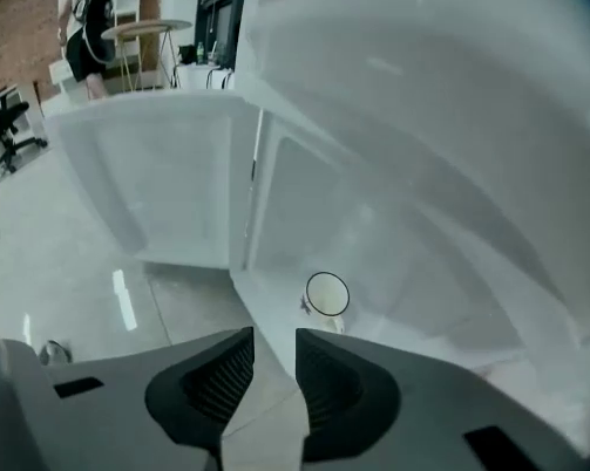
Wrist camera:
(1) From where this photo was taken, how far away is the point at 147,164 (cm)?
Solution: 20cm from the camera.
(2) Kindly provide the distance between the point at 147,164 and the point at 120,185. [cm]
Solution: Approximately 8cm.
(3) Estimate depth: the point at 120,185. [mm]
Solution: Approximately 210mm.
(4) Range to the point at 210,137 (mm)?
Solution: Its depth is about 183mm.
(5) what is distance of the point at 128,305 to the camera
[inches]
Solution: I'd say 11in.
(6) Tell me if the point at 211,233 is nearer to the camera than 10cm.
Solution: No
